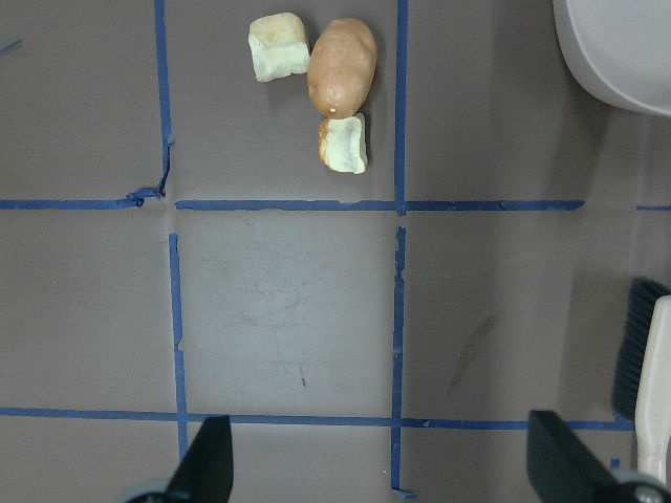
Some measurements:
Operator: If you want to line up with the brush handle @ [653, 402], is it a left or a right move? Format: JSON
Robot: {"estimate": "right"}
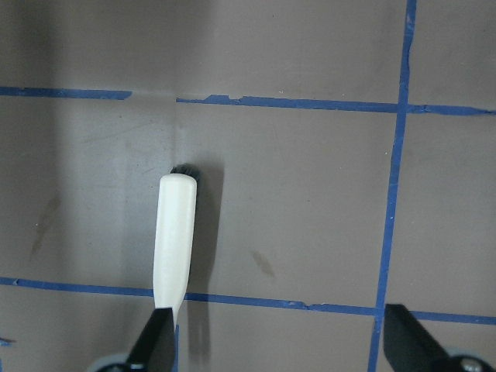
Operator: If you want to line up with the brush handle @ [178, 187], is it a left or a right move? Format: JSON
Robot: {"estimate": "left"}
